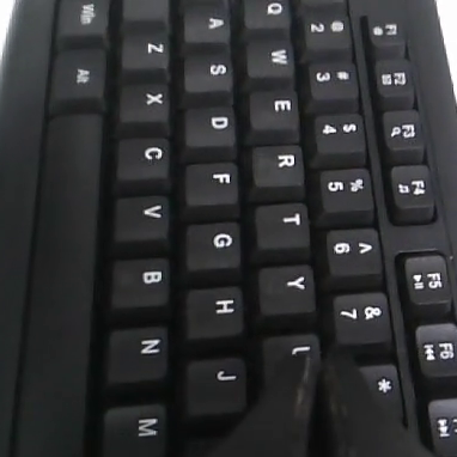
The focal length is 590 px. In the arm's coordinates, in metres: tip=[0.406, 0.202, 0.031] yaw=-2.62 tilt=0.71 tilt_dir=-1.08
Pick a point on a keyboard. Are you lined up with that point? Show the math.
Keyboard: at (224, 190)
Spot straight below the gripper: (311, 436)
Error right in the image ~ -0.026 m
Error up in the image ~ 0.066 m
Image right, in the arm's axes = (cos(yaw), sin(yaw)) = (cos(-2.62), sin(-2.62)) = (-0.867, -0.498)
Image up, in the arm's axes = (-sin(yaw), cos(yaw)) = (0.498, -0.867)
Move = error right * image right + error up * image up = -0.026 * (-0.867, -0.498) + 0.066 * (0.498, -0.867) = (0.055, -0.044) m
Goal = tip + move = (0.406, 0.202) + (0.055, -0.044) = (0.461, 0.158) m
Length of the move = sqrt(0.055**2 + (-0.044)**2) = 0.070 m
Lined up (within 0.02 m)? 0.070 >= 0.02, so no
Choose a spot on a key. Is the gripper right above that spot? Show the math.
Key: at (78, 83)
Spot straight below the gripper: (311, 436)
Error right in the image ~ -0.071 m
Error up in the image ~ 0.101 m
Image right, in the arm's axes = (cos(yaw), sin(yaw)) = (cos(-2.62), sin(-2.62)) = (-0.867, -0.498)
Image up, in the arm's axes = (-sin(yaw), cos(yaw)) = (0.498, -0.867)
Move = error right * image right + error up * image up = -0.071 * (-0.867, -0.498) + 0.101 * (0.498, -0.867) = (0.112, -0.052) m
Goal = tip + move = (0.406, 0.202) + (0.112, -0.052) = (0.518, 0.150) m
Length of the move = sqrt(0.112**2 + (-0.052)**2) = 0.123 m
Lined up (within 0.02 m)? 0.123 >= 0.02, so no
